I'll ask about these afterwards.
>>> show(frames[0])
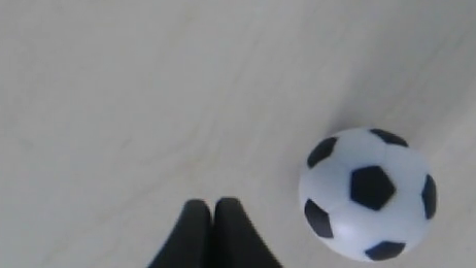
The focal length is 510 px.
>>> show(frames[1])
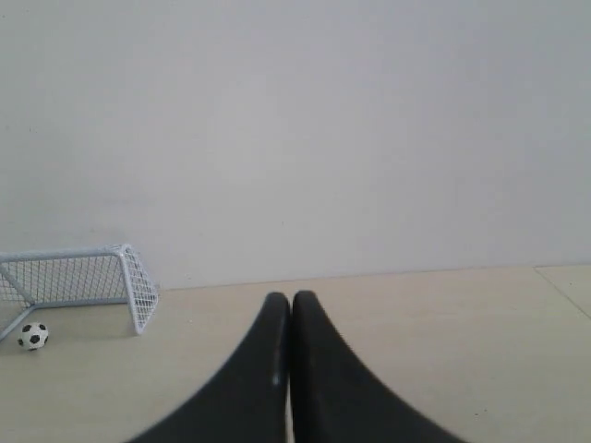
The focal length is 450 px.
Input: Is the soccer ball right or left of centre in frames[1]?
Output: left
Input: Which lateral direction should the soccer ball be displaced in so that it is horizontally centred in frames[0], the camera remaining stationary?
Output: left
